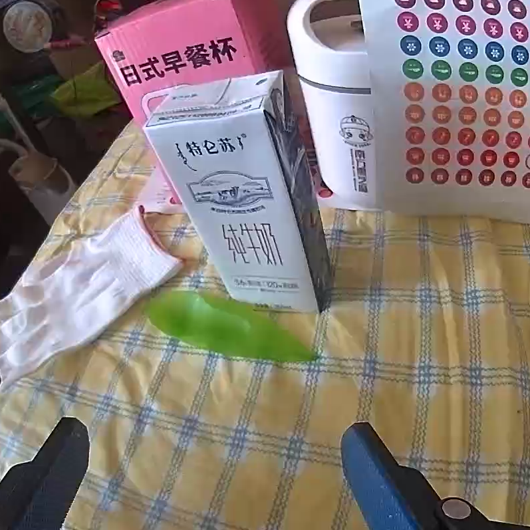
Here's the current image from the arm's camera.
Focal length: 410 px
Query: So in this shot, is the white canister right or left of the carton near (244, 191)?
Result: right
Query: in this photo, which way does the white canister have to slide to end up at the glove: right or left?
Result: left
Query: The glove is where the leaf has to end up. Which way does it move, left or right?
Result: left
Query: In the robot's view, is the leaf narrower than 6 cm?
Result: yes
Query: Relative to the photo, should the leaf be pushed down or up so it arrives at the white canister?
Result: up
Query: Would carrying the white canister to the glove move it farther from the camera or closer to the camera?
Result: farther
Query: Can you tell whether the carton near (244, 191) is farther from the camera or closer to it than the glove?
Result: closer
